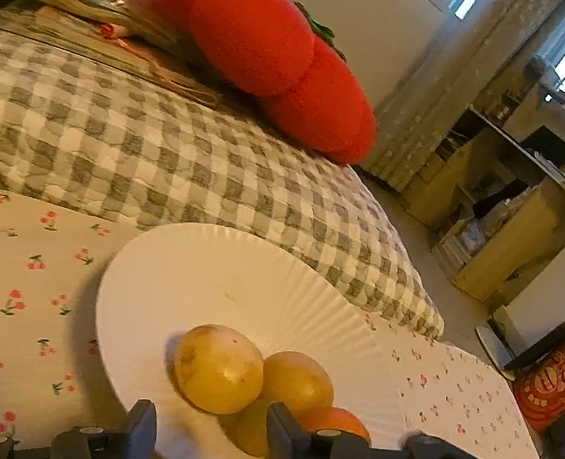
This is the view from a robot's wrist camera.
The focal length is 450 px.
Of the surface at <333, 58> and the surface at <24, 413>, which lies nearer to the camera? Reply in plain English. The surface at <24, 413>, I think.
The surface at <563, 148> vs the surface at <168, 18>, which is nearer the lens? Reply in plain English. Closer: the surface at <168, 18>
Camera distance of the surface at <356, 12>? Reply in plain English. The surface at <356, 12> sits about 2.14 m away.
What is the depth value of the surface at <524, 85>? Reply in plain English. Approximately 2.35 m.
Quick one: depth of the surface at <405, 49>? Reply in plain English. It's about 2.28 m away.
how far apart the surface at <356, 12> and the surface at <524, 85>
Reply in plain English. My estimate is 1.12 m.
